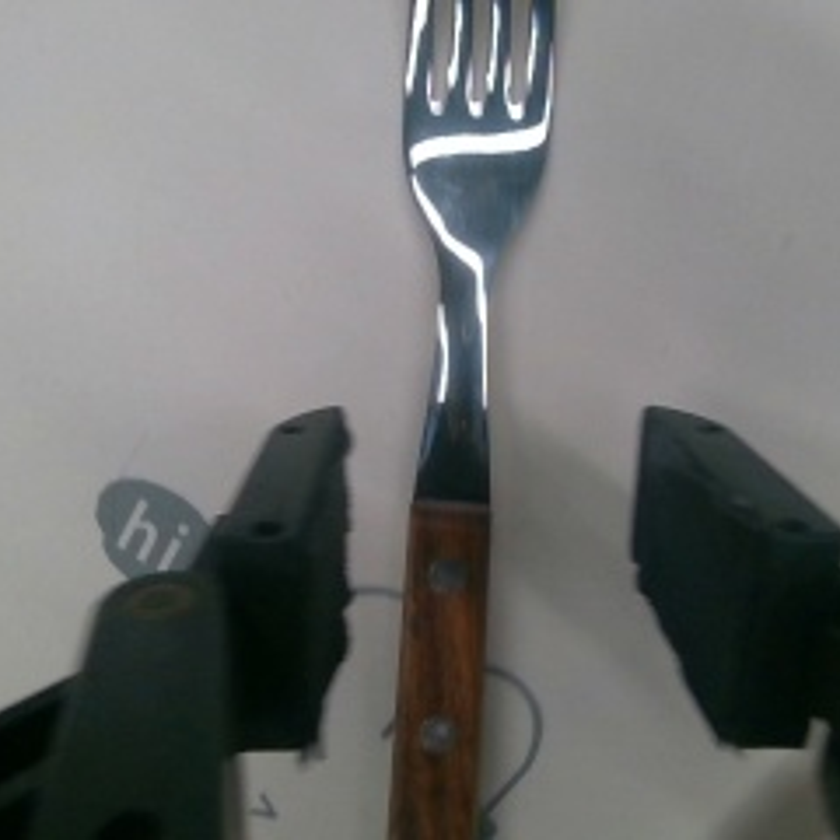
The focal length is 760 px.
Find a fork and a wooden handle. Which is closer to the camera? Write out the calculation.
Fork: at (474, 124), depth ≈ 12.7 cm
Wooden handle: at (446, 600), depth ≈ 10.5 cm
Comparison: 10.5 < 12.7
Closer: wooden handle
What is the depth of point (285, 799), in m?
0.14
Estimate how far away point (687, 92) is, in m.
0.12
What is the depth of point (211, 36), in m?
0.13
